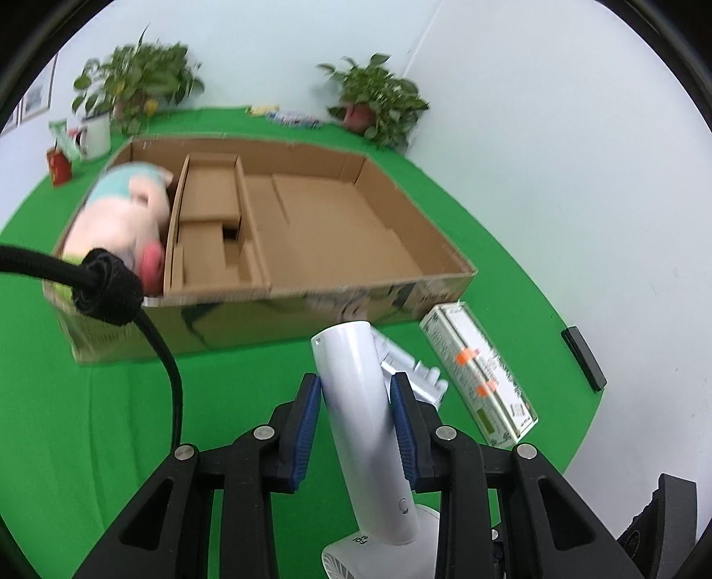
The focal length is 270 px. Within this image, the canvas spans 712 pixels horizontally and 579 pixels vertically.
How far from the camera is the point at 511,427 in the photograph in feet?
0.729

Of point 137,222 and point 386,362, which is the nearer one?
point 137,222

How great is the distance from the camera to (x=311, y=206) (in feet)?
1.358

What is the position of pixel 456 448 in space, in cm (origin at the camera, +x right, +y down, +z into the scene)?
(3.0, 4.2, 7.0)

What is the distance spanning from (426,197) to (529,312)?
16.46 inches

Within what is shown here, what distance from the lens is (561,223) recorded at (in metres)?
0.530

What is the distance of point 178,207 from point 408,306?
26.6cm

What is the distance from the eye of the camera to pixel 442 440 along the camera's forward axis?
74 mm

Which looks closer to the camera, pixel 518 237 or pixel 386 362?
pixel 386 362

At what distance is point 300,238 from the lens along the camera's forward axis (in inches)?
13.84

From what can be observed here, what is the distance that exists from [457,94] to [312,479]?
1.126 meters

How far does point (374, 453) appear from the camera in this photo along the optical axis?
4.14 inches

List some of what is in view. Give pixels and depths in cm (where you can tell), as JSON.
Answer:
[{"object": "plush pig", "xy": [119, 223]}, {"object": "cardboard box", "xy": [337, 289], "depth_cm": 21.6}, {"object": "white hand fan", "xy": [365, 410], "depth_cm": 10.9}, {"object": "green bench", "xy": [111, 422]}]

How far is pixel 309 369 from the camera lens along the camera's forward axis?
9.37 inches

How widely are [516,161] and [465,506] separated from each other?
853 millimetres

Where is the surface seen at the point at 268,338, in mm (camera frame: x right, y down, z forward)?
(-76, 26, 232)

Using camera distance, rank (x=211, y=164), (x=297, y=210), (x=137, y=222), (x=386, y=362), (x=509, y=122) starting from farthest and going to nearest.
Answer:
1. (x=509, y=122)
2. (x=297, y=210)
3. (x=211, y=164)
4. (x=386, y=362)
5. (x=137, y=222)

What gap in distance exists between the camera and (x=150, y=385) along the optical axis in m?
0.170
